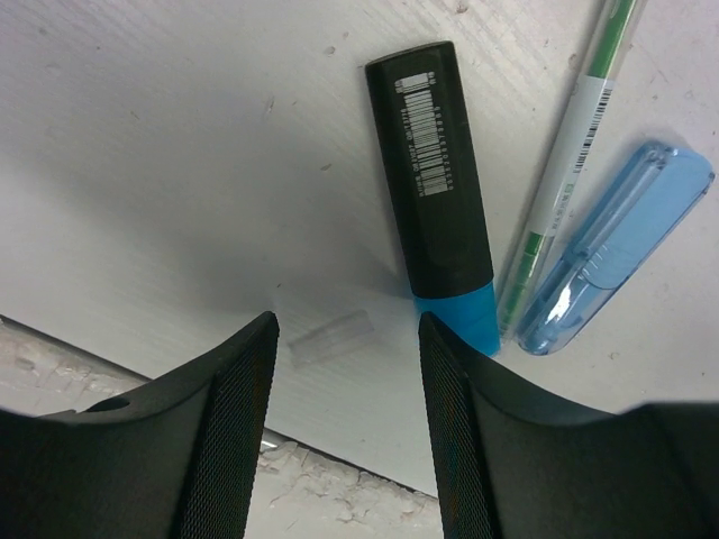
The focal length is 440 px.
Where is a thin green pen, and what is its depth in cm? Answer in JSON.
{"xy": [618, 21], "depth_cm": 11.9}
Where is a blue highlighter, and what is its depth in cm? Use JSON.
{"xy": [416, 87], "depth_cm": 11.4}
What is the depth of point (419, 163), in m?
0.123
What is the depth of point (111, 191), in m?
0.130
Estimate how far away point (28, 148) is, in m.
0.122
